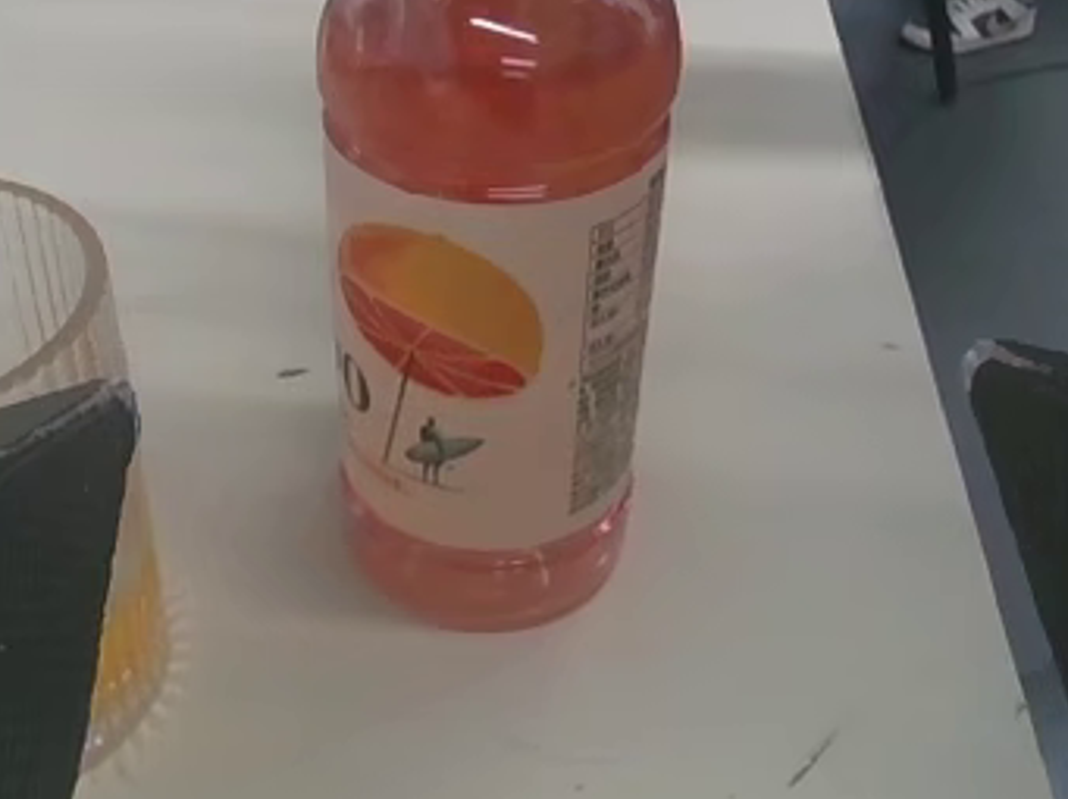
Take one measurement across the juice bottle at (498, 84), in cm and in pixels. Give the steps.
True size ≈ 5.8 cm
Endpoints: (321, 84), (674, 84)
Size in pixels = 674 - 321 = 353 px
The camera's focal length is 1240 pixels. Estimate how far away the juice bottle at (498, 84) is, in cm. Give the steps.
Distance from the camera = focal length * true size / size in pixels = 1240 * 5.8 / 353 = 20.4 cm
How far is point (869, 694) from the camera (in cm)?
23.5
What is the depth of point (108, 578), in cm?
9.2
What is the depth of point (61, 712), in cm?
8.1
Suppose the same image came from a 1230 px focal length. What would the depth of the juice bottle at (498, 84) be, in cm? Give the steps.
Distance from the camera = focal length * true size / size in pixels = 1230 * 5.8 / 353 = 20.2 cm
